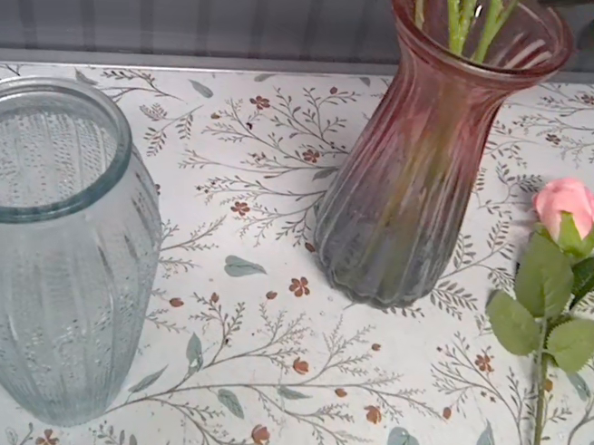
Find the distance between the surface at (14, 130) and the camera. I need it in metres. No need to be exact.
0.25
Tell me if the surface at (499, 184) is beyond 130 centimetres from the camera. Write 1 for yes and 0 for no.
0
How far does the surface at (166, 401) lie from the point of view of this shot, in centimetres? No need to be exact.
39
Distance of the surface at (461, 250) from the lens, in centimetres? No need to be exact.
52
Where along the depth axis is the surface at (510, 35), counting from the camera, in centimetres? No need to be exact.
35
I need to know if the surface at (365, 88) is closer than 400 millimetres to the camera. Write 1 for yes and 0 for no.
0
